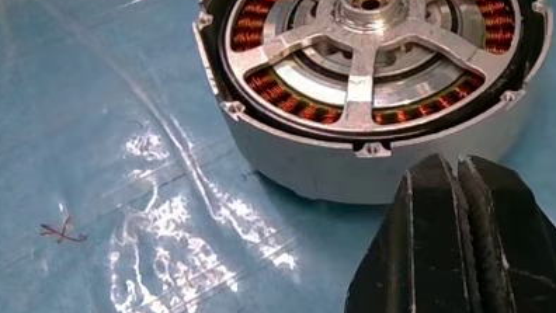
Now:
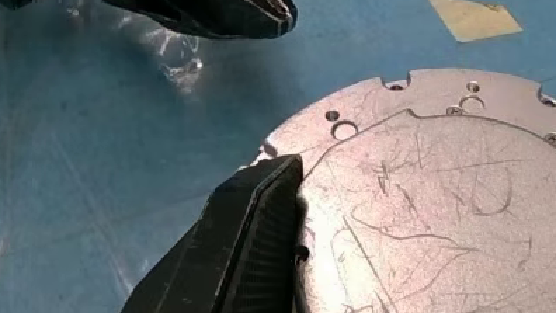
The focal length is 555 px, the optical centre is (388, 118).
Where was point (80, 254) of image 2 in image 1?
[63, 51]
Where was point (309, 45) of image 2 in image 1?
out of view
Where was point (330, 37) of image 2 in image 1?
out of view
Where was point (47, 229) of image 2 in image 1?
[36, 43]
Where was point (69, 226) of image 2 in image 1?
[52, 39]
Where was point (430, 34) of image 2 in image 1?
out of view
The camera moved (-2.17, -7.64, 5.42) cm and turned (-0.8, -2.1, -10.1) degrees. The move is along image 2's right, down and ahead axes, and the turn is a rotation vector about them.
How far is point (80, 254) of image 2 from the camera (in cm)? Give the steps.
Same point in image 1: (63, 51)
Lens distortion: small
Without the rotation = (63, 51) rotated by (0.8, 2.1, 10.1) degrees = (106, -9)
Parallax in y = -9 - 254 = -263 px
Pixels from centre = -9 - 118 = -127 px
Depth = (focal length × move down - pixels from centre × move ahead) / parallax = (555 × (-7.64) - (-127) × 5.42) / (-263) = (-4240.2 - (-688.34)) / (-263) = -3551.86 / (-263) = 13.5 cm
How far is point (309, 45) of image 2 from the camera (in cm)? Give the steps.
Same point in image 1: out of view, so can't triangulate
Depth by eye ≈ 18.1 cm
